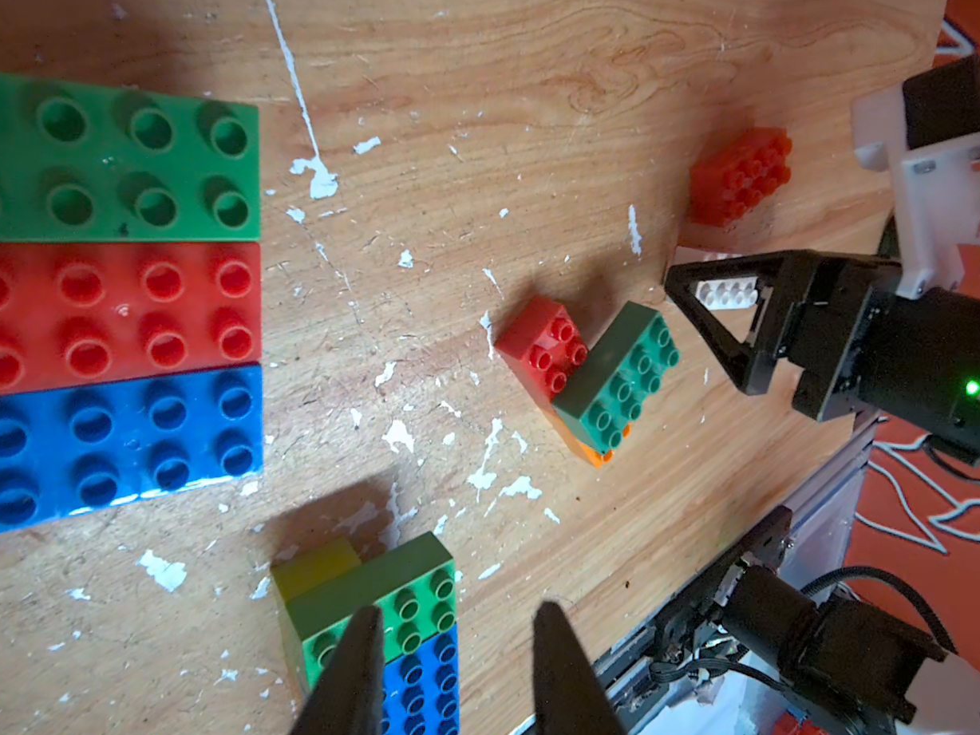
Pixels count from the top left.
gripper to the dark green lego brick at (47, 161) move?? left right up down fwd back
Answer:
left: 86 mm, up: 67 mm and forward: 53 mm
